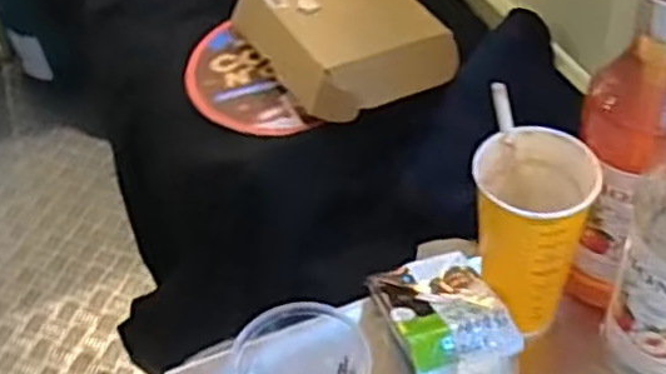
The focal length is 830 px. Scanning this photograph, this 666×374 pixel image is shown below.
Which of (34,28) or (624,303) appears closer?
(624,303)

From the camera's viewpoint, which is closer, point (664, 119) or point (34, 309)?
point (664, 119)

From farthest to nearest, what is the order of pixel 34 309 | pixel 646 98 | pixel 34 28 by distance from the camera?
1. pixel 34 28
2. pixel 34 309
3. pixel 646 98

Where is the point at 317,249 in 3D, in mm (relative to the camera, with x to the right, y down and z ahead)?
(-20, 82, 1135)

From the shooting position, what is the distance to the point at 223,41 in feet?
4.302

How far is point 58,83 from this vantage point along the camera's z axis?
84.88 inches

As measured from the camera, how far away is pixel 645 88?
562 millimetres

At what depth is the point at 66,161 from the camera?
6.390 ft

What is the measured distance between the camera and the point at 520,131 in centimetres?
60.7

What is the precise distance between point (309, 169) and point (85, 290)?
0.801 metres

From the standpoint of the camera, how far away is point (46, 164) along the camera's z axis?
6.438 ft

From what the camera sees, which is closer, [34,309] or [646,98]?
[646,98]

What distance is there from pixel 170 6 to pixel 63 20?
89.2cm

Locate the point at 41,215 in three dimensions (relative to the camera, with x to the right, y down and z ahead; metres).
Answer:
(-0.630, 0.059, 1.869)

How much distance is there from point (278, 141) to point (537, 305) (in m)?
0.586

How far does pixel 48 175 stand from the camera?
6.345 ft

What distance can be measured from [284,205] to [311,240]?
60mm

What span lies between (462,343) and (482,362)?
26 millimetres

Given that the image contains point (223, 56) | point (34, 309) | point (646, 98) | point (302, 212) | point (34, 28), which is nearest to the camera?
point (646, 98)

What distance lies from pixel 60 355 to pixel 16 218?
14.57 inches

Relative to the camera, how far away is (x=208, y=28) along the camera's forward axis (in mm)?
1322

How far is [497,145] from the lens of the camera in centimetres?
62.4

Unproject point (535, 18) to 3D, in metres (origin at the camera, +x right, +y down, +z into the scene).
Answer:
(0.268, -0.224, 1.077)
